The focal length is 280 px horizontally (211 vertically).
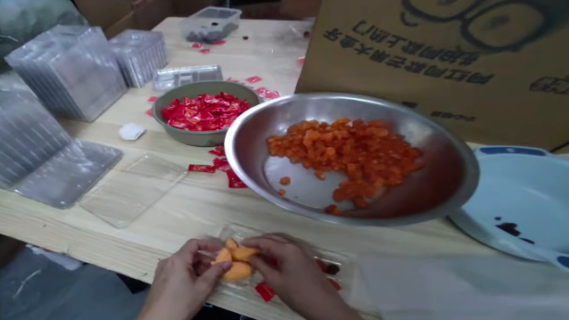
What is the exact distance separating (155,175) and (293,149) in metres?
0.29

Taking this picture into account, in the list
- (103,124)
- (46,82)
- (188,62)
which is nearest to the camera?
(46,82)

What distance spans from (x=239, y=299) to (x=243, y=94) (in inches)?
21.52

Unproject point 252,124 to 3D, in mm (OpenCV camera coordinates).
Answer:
(-59, -85, 519)

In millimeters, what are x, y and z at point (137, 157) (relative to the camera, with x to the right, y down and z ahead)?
(-310, -9, 546)

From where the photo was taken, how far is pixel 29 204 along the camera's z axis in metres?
0.42

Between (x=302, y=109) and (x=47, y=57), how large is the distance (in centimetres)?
52.9

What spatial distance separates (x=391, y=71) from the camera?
1.905 ft

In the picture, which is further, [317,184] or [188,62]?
[188,62]

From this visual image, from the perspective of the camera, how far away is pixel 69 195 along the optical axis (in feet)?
1.47

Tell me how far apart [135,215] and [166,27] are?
1.02m

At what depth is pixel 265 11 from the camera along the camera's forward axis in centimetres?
176.5

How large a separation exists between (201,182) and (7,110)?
39.5cm

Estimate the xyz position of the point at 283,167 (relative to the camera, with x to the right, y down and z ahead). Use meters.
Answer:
(-0.006, 0.021, 0.582)

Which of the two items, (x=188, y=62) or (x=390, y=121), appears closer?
(x=390, y=121)

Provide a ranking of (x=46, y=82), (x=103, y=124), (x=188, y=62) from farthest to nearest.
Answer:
(x=188, y=62)
(x=103, y=124)
(x=46, y=82)

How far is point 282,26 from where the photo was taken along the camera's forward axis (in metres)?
1.08

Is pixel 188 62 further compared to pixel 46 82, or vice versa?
pixel 188 62

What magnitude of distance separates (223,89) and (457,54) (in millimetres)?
414

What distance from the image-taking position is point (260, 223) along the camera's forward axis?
479mm

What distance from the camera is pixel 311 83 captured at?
2.067 feet

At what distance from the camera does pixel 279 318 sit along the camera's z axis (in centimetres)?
38.0

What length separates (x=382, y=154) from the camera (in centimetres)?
60.2
